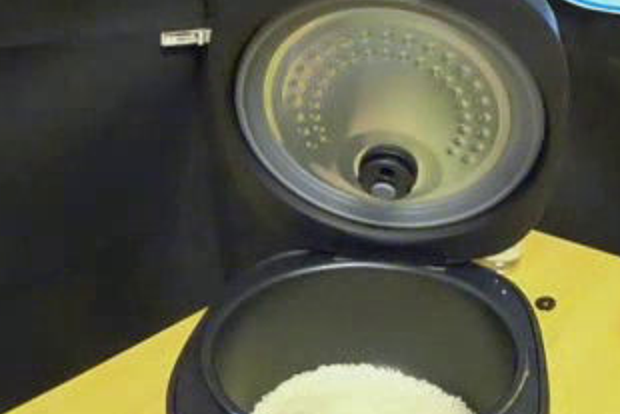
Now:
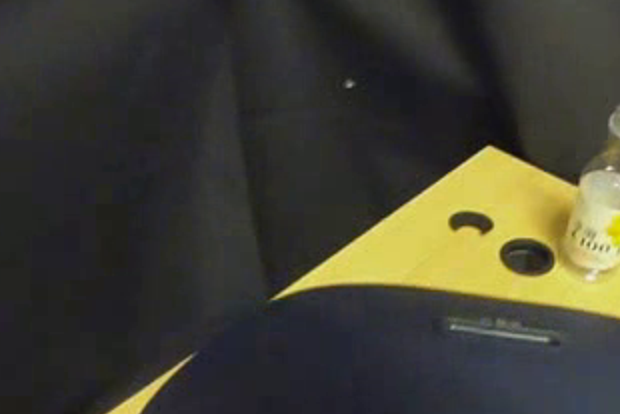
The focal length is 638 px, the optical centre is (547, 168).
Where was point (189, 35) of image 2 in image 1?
[167, 109]
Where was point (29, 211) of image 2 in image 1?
[32, 248]
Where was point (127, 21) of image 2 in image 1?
[119, 93]
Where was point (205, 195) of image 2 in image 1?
[180, 251]
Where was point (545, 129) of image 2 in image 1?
hidden
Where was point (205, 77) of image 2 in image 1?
[180, 146]
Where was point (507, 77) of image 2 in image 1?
hidden
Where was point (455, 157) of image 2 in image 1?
hidden
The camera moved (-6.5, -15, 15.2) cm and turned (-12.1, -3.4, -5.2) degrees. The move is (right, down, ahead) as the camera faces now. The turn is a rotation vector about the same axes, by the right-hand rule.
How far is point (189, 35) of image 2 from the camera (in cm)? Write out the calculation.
Same point in image 1: (167, 109)
Lens distortion: too large to triangulate
Depth ≈ 74.2 cm
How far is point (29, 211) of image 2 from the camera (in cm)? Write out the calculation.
Same point in image 1: (32, 248)
Lens distortion: too large to triangulate
Depth ≈ 61.2 cm
